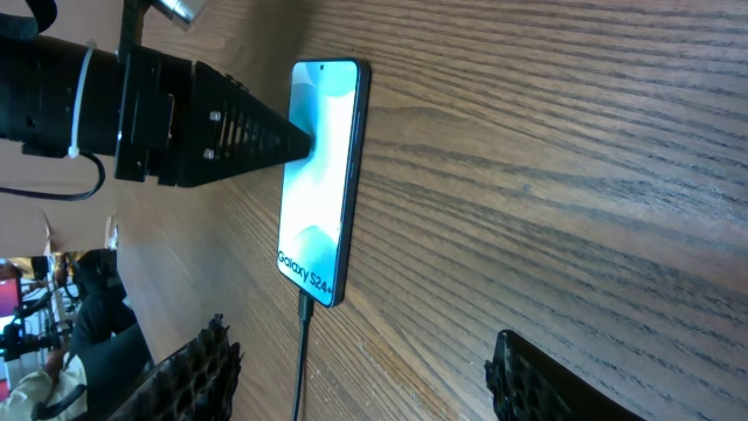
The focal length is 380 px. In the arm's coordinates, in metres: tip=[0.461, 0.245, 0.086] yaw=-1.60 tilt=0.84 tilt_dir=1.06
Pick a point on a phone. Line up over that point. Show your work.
Phone: pixel (331, 81)
Spot straight below the gripper: (525, 280)
Error right in the image ~ -0.120 m
Error up in the image ~ 0.103 m
Image right, in the arm's axes = (cos(yaw), sin(yaw)) = (cos(-1.60), sin(-1.60)) = (-0.029, -1.000)
Image up, in the arm's axes = (-sin(yaw), cos(yaw)) = (1.000, -0.029)
Move = error right * image right + error up * image up = -0.120 * (-0.029, -1.000) + 0.103 * (1.000, -0.029) = (0.106, 0.117) m
Target = tip + move = (0.461, 0.245) + (0.106, 0.117) = (0.567, 0.362) m
Length of the move = sqrt(0.106**2 + 0.117**2) = 0.158 m
Already lined up (within 0.02 m)? 0.158 >= 0.02, so no
